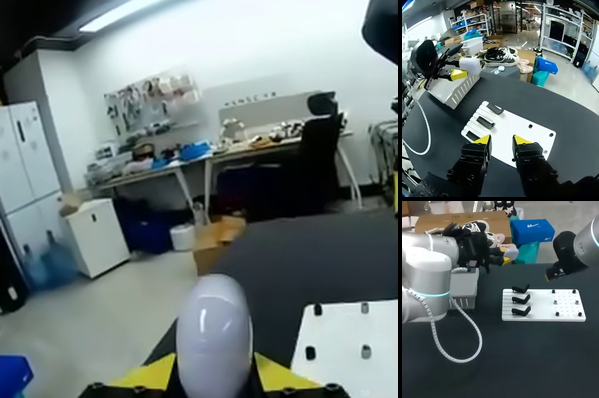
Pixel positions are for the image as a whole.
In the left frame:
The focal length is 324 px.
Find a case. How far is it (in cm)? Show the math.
Location: (215, 336)
Endpoints: (176, 349), (251, 349)
Size in the image = 251 − 176 = 75 px
Physical size ≈ 2.2 cm
Distance = focal length × physical size ÷ size in the image = 324 × 2.2 ÷ 75 = 9.5 cm
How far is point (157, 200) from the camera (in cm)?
347.5
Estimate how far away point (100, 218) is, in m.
2.687
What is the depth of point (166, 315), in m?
1.928
